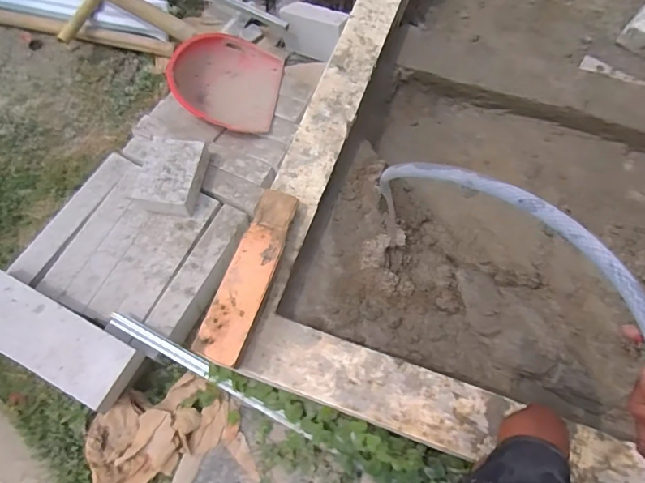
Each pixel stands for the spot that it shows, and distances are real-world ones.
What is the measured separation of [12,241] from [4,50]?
1041mm

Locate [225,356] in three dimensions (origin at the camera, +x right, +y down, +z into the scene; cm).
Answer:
(-23.2, 27.5, 106.2)

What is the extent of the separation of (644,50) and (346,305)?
1.480 metres

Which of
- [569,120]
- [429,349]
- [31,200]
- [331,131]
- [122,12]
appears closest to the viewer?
[429,349]

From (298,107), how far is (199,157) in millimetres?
438

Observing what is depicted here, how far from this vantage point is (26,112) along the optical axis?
6.492 feet

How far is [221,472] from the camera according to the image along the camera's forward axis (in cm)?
126.1

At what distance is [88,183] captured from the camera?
5.338ft

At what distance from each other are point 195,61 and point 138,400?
1289mm

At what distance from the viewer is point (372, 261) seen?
1263mm

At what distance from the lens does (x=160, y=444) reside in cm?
131.4

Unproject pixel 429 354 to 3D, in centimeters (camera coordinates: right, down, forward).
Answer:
(28.2, 30.0, 121.6)

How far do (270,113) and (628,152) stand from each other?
124.8cm

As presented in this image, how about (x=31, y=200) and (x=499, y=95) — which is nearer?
(x=499, y=95)

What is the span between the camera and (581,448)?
1039 mm

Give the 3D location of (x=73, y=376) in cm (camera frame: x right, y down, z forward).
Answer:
(-71.3, 38.7, 125.2)

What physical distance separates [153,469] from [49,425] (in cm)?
40.1

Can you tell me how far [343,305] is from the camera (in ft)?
4.088

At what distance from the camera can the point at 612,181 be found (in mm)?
1581

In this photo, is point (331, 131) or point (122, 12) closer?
point (331, 131)

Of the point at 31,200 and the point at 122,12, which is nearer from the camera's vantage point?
the point at 31,200

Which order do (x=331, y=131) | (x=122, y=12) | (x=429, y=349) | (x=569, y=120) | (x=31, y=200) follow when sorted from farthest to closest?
(x=122, y=12) > (x=31, y=200) > (x=569, y=120) > (x=331, y=131) > (x=429, y=349)

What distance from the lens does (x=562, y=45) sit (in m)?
1.772
